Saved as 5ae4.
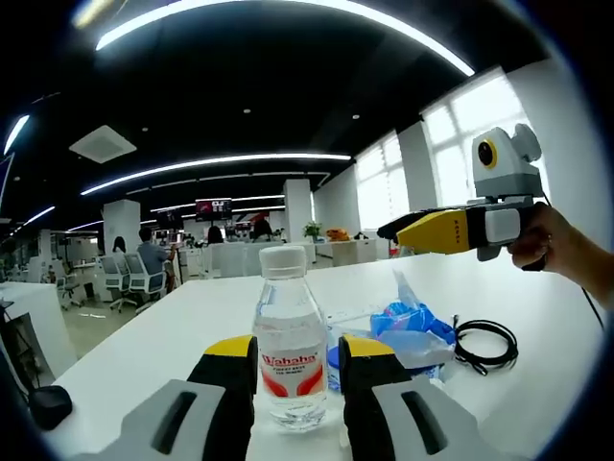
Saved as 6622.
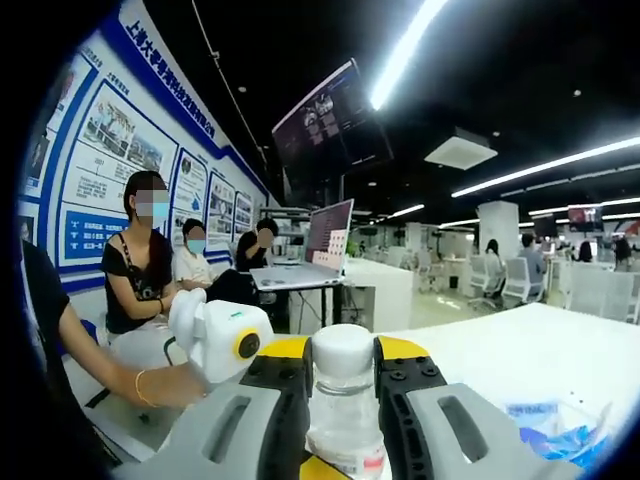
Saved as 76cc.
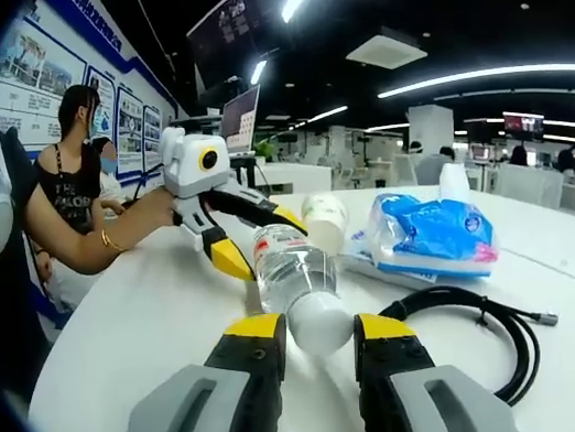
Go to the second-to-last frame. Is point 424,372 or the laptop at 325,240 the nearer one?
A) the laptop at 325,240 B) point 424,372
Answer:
B
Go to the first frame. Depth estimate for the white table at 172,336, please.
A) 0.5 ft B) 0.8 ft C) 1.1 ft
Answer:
C
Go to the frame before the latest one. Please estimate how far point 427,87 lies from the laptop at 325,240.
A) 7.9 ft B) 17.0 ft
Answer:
A
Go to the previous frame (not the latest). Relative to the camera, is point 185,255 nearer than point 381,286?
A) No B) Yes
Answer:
B
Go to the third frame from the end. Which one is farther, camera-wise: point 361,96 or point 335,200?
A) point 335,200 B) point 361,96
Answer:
A
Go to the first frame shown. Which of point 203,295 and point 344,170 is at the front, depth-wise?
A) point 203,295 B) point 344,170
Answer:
A
